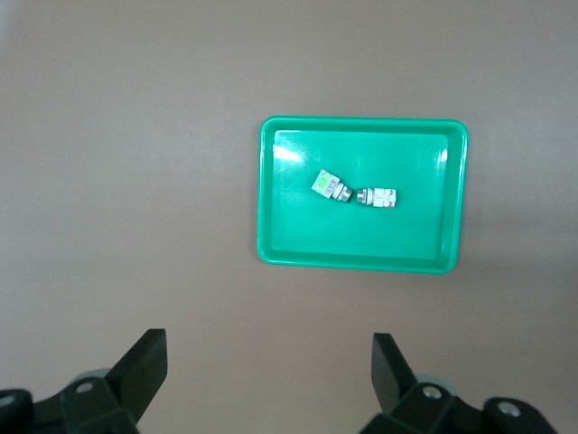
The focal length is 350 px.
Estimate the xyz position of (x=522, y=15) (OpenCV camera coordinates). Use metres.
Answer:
(0.362, -0.322, 0.546)

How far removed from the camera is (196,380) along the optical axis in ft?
2.231

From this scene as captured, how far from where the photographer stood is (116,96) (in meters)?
0.626

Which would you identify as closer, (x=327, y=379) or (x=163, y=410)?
(x=327, y=379)

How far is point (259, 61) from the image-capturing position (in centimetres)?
59.4

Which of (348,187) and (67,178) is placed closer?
(348,187)

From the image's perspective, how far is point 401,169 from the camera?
1.940 feet

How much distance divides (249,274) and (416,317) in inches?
12.19

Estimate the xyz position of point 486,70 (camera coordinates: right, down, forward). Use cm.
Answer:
(31.4, -24.4, 56.1)

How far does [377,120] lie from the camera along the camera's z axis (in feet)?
1.859

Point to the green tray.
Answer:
(289, 156)

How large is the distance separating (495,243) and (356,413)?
1.311ft

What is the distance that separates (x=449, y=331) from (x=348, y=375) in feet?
0.655

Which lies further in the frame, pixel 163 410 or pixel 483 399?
pixel 163 410

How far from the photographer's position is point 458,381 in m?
0.628

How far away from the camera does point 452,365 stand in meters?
0.625

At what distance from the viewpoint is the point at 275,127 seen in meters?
0.593

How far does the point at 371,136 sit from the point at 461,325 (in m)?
0.365
